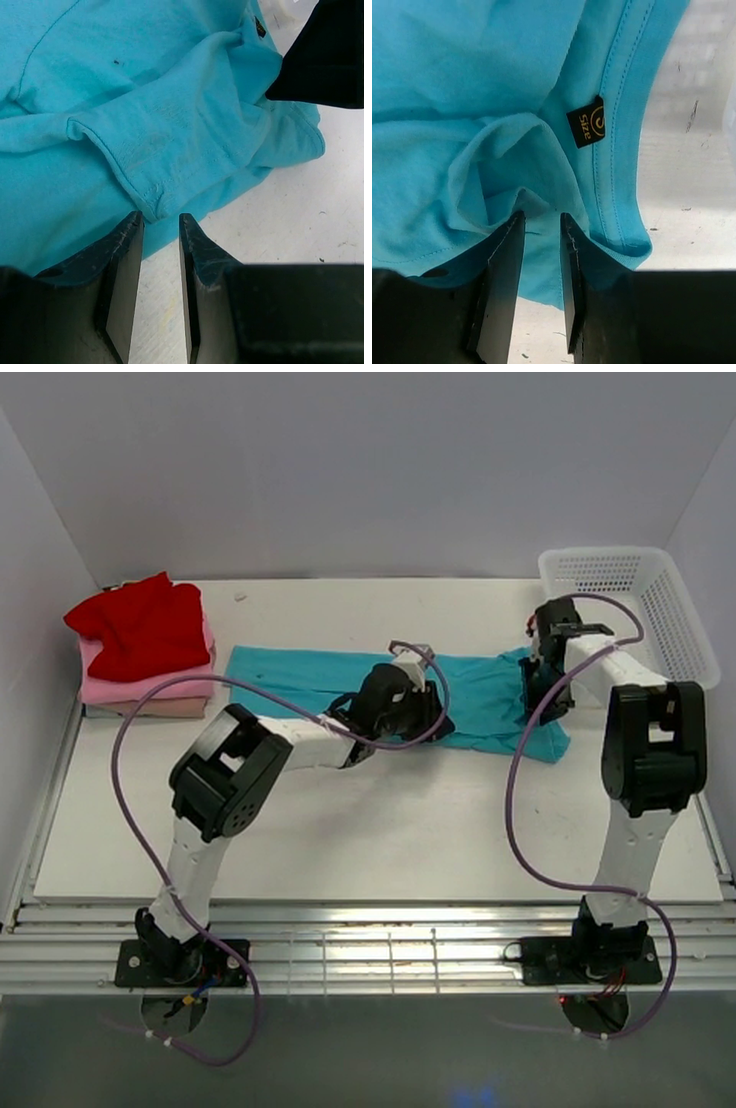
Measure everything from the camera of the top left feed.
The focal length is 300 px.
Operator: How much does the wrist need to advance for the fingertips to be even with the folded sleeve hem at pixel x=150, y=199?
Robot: 14 mm
